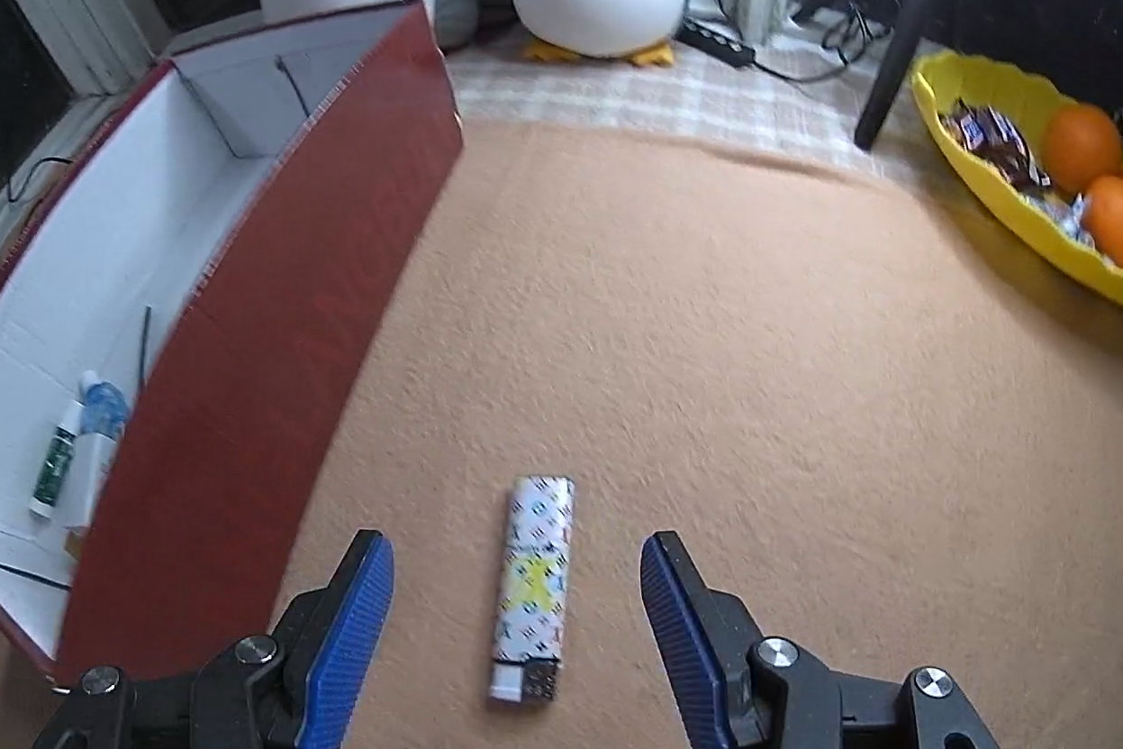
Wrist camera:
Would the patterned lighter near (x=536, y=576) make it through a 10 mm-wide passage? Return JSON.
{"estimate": false}
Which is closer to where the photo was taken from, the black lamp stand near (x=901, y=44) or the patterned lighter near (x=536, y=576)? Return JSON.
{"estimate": "patterned lighter"}
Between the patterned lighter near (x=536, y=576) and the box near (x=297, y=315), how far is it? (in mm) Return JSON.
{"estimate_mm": 127}
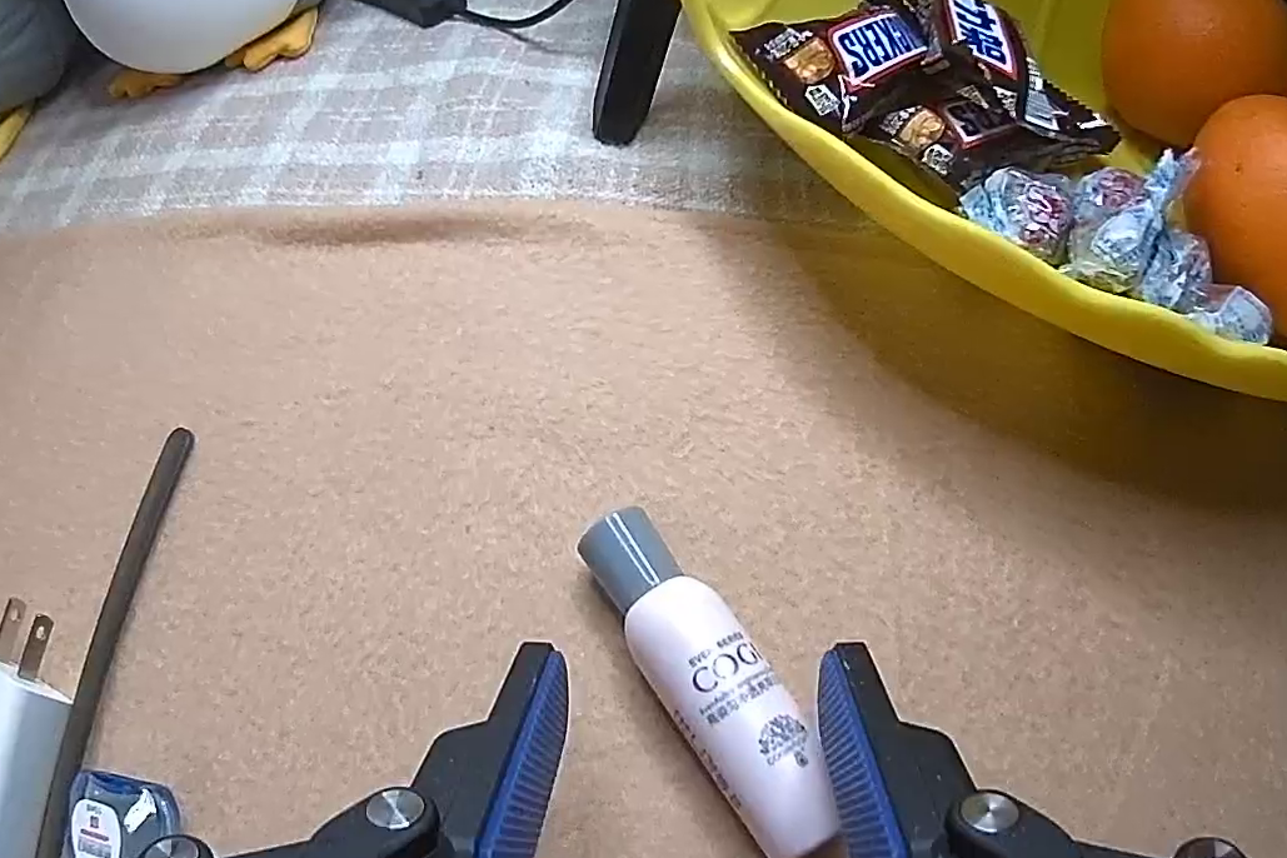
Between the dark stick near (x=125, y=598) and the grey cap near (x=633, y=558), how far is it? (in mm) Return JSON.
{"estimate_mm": 126}
